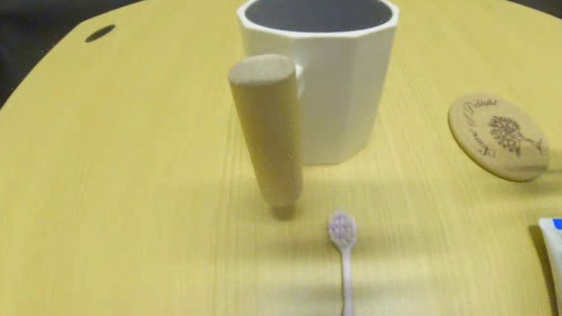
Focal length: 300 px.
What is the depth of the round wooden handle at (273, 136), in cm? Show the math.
True size ≈ 2.1 cm
Endpoints: (245, 139), (299, 134)
Apparent size = √((299 - 245)² + (139 - 134)²) = 54 px
Depth = focal length × true size / apparent size = 300 × 2.1 / 54 = 11.7 cm
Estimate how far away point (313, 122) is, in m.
0.167
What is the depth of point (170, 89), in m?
0.255
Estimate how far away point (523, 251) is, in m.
0.169
